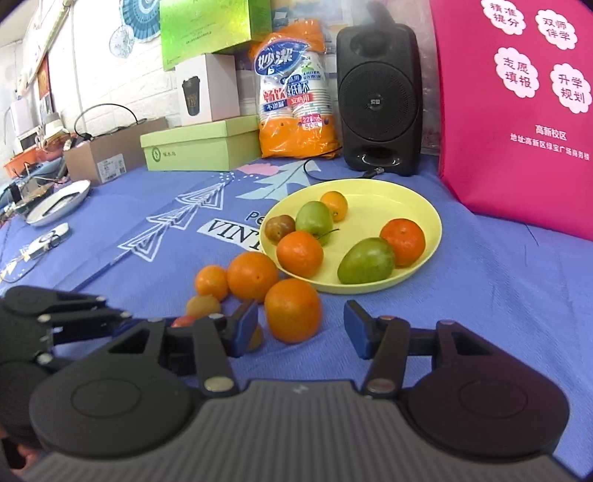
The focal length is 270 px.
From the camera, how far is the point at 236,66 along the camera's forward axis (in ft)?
1.733

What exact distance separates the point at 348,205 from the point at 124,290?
271mm

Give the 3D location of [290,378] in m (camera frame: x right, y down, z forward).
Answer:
(-0.004, 0.086, 0.158)

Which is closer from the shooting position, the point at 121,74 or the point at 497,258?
the point at 497,258

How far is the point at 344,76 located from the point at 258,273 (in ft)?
1.039

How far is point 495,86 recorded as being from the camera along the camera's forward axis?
0.224 metres

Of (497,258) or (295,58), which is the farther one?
(295,58)

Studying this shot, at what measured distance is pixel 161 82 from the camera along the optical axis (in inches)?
25.21

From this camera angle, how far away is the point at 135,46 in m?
0.597

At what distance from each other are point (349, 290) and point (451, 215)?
0.157 m

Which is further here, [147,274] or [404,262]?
[147,274]

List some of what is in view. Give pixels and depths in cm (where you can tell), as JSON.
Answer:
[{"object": "yellow plate", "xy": [389, 200], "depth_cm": 31.9}, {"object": "silver dish", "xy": [61, 202]}, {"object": "cardboard box", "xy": [111, 151], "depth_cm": 57.2}]

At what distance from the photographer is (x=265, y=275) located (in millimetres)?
211

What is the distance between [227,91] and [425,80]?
1.306 feet

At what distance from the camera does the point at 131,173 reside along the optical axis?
23.83 inches

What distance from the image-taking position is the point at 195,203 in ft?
1.284

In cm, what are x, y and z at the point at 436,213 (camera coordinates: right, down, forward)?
(14.2, -2.8, 25.5)

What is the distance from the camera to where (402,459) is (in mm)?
33
